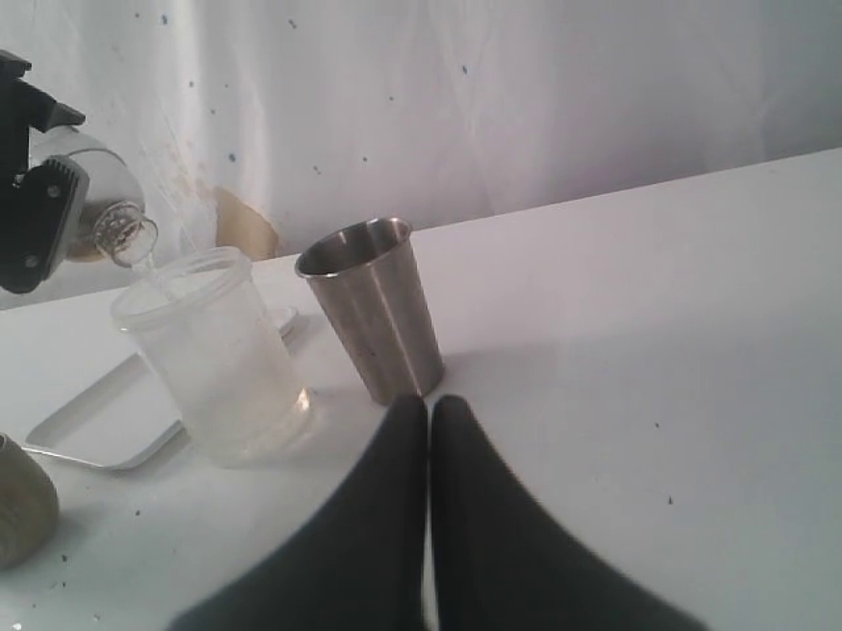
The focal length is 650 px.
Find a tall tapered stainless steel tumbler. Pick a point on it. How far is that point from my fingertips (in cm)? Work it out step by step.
Where the fingertips would meet: at (428, 468), depth: about 12.0 cm
Tall tapered stainless steel tumbler: at (374, 309), depth: about 43.6 cm
Forward = object depth - fingertip depth = 43.6 - 12.0 = 31.6 cm
Right of the fingertips: about -3.2 cm
Down from the fingertips: about -1.8 cm
Distance = sqrt(forward^2 + right^2 + down^2) = sqrt(31.6^2 + (-3.2)^2 + (-1.8)^2) = 31.8 cm
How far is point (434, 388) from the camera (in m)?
0.488
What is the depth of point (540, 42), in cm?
71.0
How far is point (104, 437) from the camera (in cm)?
58.0
